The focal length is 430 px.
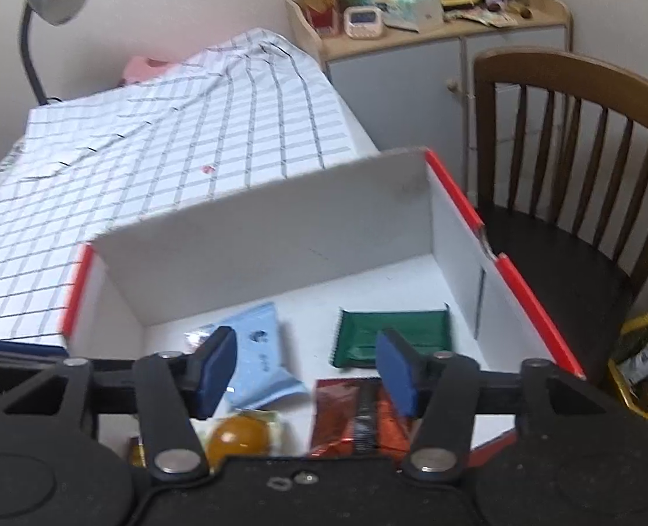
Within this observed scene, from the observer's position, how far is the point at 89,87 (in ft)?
3.174

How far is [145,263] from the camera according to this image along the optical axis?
33.1 cm

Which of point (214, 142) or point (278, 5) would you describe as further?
point (278, 5)

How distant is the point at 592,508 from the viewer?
43 millimetres

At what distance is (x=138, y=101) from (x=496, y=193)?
31.89 inches

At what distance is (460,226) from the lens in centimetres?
27.4

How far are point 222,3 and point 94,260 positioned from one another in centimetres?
88.6

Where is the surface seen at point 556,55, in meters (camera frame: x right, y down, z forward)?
(0.402, -0.346, 0.599)

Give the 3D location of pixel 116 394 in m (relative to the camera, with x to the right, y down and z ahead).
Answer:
(-0.045, 0.029, 0.084)

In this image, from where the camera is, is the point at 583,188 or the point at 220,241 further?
the point at 583,188

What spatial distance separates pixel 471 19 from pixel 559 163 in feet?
1.212

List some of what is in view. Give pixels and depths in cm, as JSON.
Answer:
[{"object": "blue packet", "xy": [259, 358], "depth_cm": 30.7}, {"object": "cluttered cabinet", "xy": [433, 35], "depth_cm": 75.6}, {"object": "green packet", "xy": [360, 334], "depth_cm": 31.8}, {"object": "wooden chair", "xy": [590, 164], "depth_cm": 67.4}]

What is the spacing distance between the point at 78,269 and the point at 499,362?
30.5 cm

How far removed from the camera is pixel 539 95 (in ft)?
2.463

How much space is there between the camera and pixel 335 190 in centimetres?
32.1

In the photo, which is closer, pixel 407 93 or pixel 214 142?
pixel 214 142

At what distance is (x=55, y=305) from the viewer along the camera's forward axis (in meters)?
0.425

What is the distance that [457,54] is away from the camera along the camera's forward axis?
0.785 meters
